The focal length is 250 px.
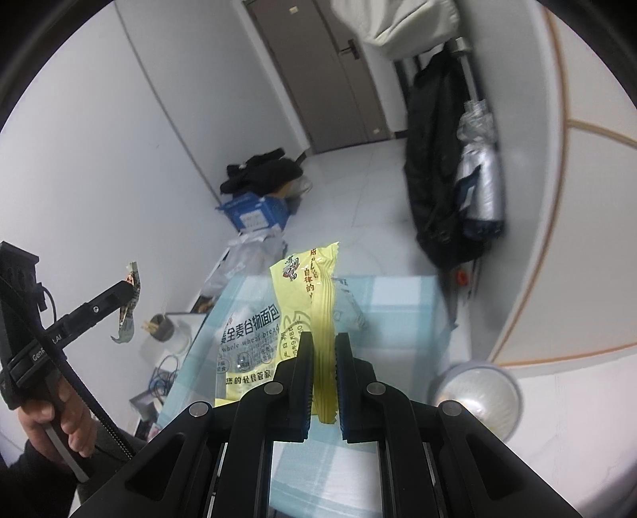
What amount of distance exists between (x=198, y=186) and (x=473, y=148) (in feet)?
4.313

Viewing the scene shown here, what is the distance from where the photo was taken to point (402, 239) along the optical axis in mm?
1043

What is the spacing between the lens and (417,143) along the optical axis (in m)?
0.334

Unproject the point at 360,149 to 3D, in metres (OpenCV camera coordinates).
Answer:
(0.340, -1.163, 2.036)

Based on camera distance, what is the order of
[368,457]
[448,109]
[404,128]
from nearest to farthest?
[368,457] → [448,109] → [404,128]

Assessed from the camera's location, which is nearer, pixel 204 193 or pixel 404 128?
pixel 204 193

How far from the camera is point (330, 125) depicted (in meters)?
2.093

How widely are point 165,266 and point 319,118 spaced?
1.972 metres

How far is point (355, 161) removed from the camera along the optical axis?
1.853m

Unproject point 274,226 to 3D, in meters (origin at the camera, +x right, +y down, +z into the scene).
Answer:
(-0.290, -0.292, 1.409)

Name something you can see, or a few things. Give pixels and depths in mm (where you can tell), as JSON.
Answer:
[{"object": "cloth", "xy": [398, 303], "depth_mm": 348}, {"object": "sauce packet", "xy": [129, 309], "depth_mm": 148}, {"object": "yellow bread wrapper", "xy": [279, 315]}, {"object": "round lamp", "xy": [476, 393], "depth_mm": 436}]

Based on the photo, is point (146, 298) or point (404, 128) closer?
point (146, 298)

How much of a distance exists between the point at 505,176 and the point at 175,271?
1.275 m

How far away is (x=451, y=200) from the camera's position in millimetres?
371

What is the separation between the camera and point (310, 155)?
2.353 m

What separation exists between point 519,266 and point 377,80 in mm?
2190

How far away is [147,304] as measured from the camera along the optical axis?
2.948 ft

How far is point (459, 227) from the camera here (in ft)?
1.255
